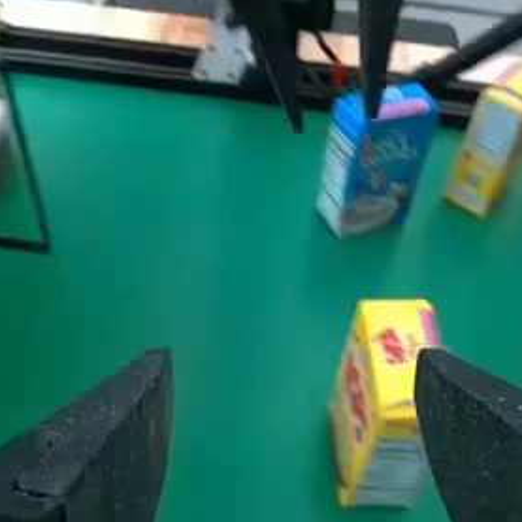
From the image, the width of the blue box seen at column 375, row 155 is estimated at 83 mm.
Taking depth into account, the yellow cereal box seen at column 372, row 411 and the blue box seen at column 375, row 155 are 234 mm apart.
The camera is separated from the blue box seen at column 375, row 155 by 480 mm.
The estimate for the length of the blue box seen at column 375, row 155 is 127 mm.
